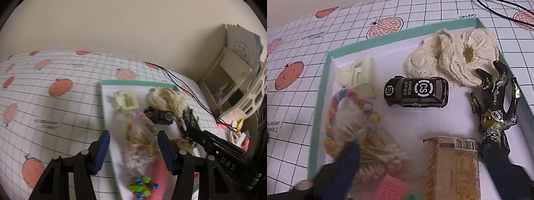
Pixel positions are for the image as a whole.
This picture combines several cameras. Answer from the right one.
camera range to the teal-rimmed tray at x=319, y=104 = 23.4 cm.
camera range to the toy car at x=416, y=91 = 21.0 cm.
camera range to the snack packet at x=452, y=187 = 13.9 cm.
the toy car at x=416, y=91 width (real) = 3.3 cm.
